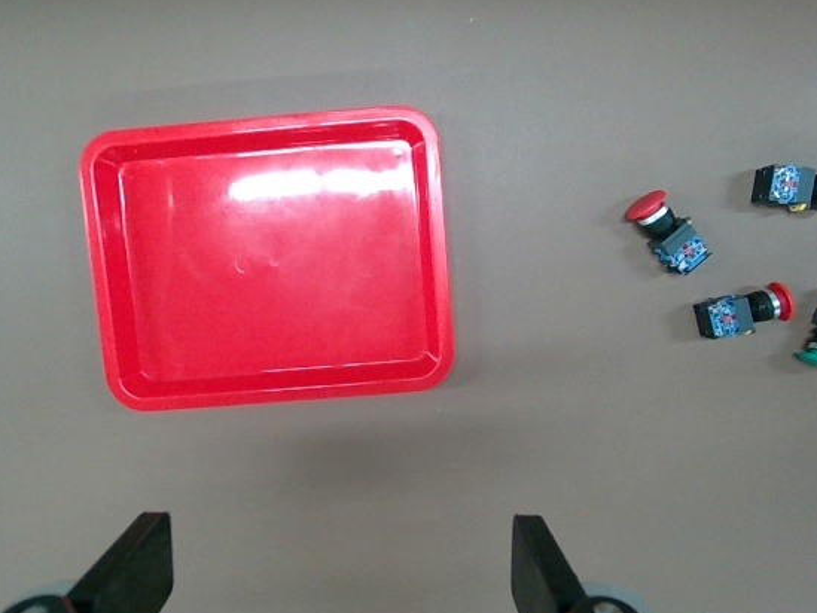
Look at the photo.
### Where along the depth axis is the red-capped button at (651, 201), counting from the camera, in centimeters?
Approximately 52.8cm.

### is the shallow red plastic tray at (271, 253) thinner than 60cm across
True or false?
true

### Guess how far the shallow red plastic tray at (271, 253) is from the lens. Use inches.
The shallow red plastic tray at (271, 253) sits about 22.1in away.

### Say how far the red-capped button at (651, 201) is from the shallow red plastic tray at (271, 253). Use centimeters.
That's roughly 35.9cm.

